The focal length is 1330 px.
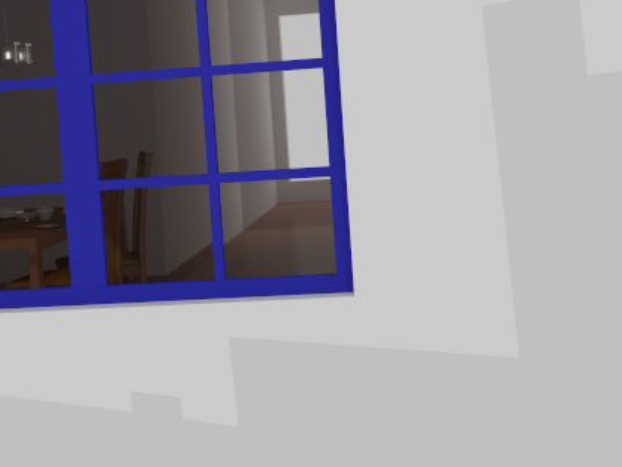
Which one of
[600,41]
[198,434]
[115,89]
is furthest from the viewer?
[115,89]

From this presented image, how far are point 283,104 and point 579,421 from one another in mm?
12094

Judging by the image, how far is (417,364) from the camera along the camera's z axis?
406 cm

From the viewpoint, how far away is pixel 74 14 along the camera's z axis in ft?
13.5

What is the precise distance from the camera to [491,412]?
13.3 ft

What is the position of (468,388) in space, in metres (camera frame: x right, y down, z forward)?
(0.47, 0.47, 4.05)

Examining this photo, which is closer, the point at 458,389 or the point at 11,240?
the point at 458,389

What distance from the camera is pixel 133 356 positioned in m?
4.14

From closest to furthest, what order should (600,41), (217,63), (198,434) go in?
(600,41) → (198,434) → (217,63)

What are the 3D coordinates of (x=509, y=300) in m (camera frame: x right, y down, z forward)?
(0.59, 0.20, 4.01)

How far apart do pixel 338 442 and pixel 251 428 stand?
0.27 m

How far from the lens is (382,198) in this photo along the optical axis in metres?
4.02

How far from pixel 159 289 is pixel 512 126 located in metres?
1.21

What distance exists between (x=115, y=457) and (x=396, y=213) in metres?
1.17

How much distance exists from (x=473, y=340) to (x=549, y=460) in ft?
1.39

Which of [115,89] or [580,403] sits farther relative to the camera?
[115,89]

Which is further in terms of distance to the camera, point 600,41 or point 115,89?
point 115,89

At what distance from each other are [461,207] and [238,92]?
9.48 meters

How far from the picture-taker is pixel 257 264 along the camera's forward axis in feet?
34.4

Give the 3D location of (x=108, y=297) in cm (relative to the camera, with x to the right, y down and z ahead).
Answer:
(-65, 20, 422)

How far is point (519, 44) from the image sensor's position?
3925 mm

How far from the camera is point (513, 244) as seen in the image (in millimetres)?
3993

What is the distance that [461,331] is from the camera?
404 centimetres
